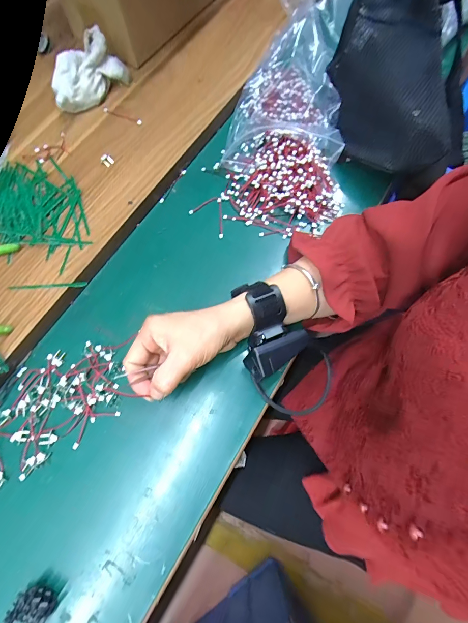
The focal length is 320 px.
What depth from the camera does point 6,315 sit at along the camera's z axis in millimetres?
343

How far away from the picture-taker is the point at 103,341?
359 mm

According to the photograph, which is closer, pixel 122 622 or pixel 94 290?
pixel 122 622

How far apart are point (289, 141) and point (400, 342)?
304 millimetres

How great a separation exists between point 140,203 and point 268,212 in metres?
0.162

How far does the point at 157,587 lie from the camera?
0.958ft

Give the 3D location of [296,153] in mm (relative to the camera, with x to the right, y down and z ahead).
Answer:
(80, -202, 404)

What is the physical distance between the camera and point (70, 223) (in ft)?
1.229

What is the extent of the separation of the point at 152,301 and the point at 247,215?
0.537 feet

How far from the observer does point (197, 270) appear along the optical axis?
39.2 cm

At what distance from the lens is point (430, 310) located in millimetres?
223

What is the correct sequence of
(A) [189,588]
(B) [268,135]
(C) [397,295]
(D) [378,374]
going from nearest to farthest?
(C) [397,295]
(D) [378,374]
(B) [268,135]
(A) [189,588]

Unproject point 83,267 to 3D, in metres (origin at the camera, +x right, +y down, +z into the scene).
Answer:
(-0.173, -0.051, 0.361)

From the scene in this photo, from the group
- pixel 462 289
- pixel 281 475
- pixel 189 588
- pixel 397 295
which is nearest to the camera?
pixel 462 289

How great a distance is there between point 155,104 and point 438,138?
36.3 cm

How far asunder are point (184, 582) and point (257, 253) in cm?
98.6

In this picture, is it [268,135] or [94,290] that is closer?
[94,290]

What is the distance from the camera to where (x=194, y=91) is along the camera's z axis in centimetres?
45.0

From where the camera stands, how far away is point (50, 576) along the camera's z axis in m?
0.295

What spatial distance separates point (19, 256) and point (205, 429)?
291 millimetres

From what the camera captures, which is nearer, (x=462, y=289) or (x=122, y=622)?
(x=462, y=289)

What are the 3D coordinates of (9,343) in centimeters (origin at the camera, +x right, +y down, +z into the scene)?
(-23.9, 3.4, 33.5)

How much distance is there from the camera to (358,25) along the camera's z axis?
1.407 ft
